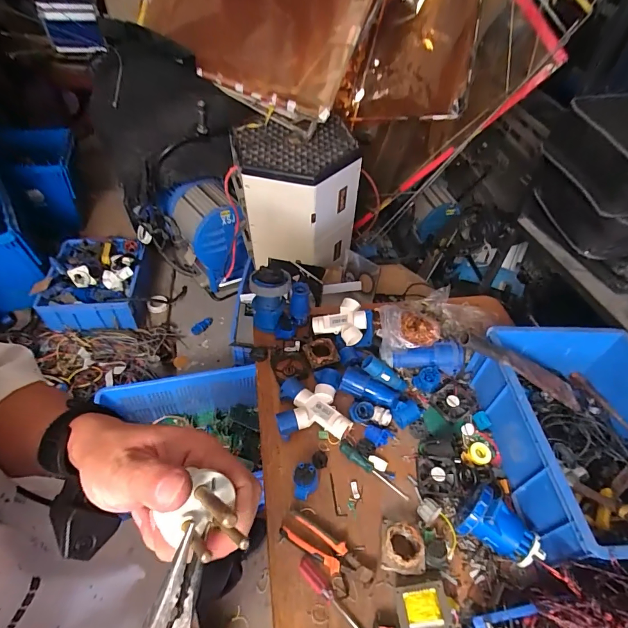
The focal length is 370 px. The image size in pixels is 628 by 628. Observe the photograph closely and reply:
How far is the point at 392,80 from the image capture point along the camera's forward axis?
1553mm

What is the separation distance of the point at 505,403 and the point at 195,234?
5.170 feet

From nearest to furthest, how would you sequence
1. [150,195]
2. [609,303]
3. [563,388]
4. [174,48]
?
1. [563,388]
2. [609,303]
3. [174,48]
4. [150,195]

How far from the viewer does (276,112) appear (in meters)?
1.452

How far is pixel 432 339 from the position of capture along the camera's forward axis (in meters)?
0.975

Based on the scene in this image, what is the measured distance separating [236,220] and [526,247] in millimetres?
1393

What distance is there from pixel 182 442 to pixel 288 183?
1229 millimetres

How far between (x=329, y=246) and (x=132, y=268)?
1.031 metres

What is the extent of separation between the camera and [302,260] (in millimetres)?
1646

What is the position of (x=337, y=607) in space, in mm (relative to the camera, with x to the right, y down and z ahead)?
(41, 522, 631)

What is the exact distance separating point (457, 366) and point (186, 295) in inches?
61.95

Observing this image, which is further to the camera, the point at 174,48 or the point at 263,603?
the point at 174,48

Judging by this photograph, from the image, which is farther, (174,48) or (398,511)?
(174,48)

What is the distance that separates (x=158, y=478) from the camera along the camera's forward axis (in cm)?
16.8

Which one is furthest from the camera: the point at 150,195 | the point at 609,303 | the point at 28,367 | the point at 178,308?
the point at 178,308

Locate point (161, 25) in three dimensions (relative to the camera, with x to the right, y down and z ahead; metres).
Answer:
(-0.717, -1.357, 1.837)

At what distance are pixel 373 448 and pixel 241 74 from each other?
1.663 meters

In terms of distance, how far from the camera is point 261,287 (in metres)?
0.975

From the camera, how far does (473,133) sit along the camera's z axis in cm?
156.6

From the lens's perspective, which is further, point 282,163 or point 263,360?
point 282,163

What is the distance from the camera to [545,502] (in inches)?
26.35

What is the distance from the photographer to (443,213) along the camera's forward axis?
7.286 ft

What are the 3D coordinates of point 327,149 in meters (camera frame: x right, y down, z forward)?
(0.050, -0.603, 1.405)
